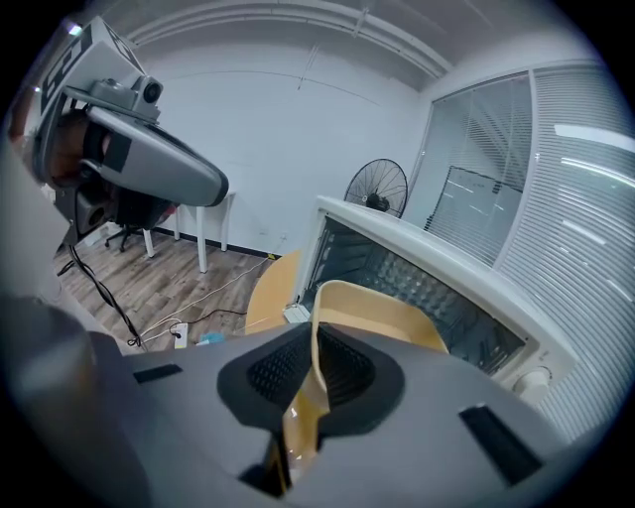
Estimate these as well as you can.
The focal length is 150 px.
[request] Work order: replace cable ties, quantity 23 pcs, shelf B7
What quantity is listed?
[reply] 23 pcs
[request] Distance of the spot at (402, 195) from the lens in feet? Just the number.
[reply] 4
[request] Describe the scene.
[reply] A gripper holds a yellowish, curved plastic item in front of a white appliance with a glass front. Behind it are a black fan, a white wall and windows with blinds. Another robotic arm or gripper device is at the upper left, above a wood-look floor with cables on it.
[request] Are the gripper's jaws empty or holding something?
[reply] They are holding a yellowish item.
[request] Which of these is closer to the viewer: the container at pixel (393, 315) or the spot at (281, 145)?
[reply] container at pixel (393, 315)
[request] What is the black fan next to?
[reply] The window with blinds
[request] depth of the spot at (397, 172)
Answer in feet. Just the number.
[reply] 4
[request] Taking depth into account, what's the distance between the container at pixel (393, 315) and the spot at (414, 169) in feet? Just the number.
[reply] 6
